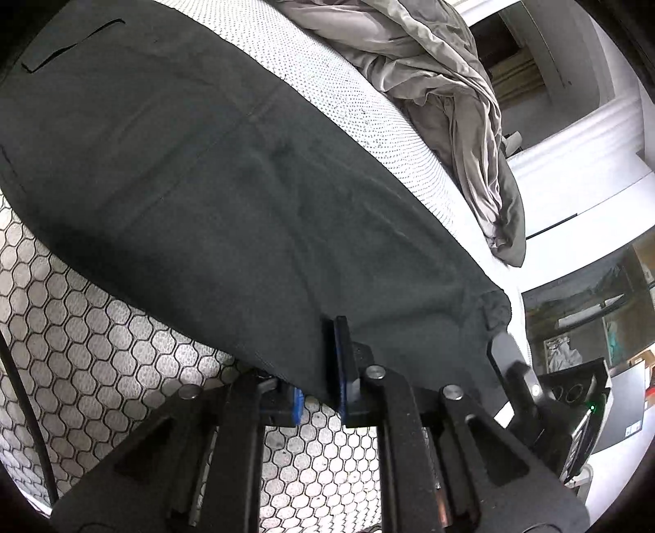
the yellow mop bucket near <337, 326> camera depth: not in the image
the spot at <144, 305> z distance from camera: 8.2 cm
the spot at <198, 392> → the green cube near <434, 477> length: not in view
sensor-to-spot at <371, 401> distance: 7.3 cm
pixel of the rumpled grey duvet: <445, 98>
